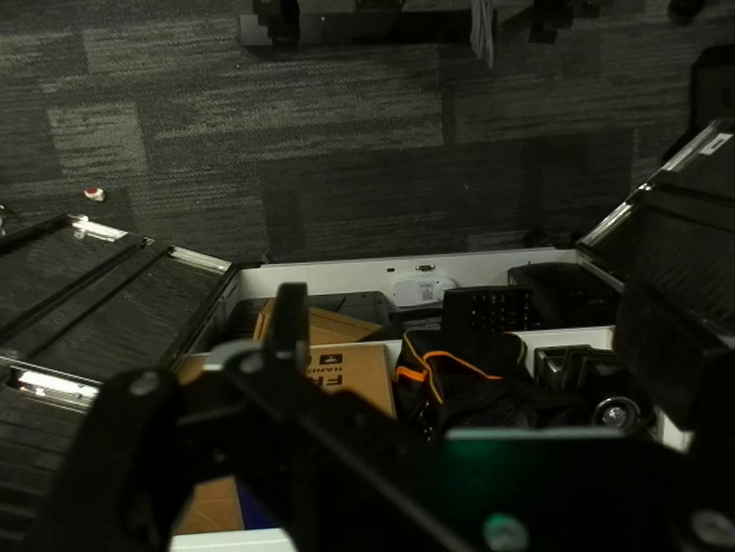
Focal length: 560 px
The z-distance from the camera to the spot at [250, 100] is 157 cm.
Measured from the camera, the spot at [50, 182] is 162 cm away.
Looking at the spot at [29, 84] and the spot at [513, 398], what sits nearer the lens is the spot at [513, 398].
